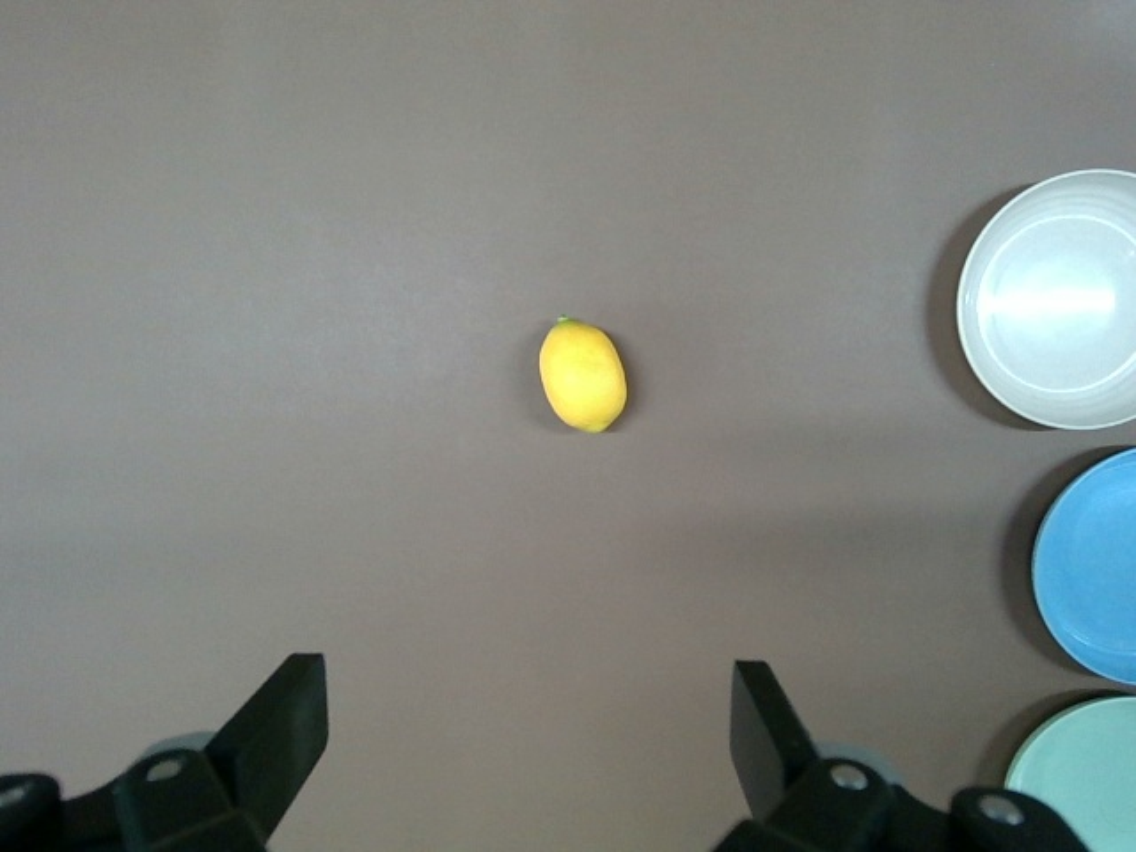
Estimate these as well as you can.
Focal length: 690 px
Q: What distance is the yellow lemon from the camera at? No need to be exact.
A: 51 cm
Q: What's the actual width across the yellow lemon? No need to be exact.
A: 6 cm
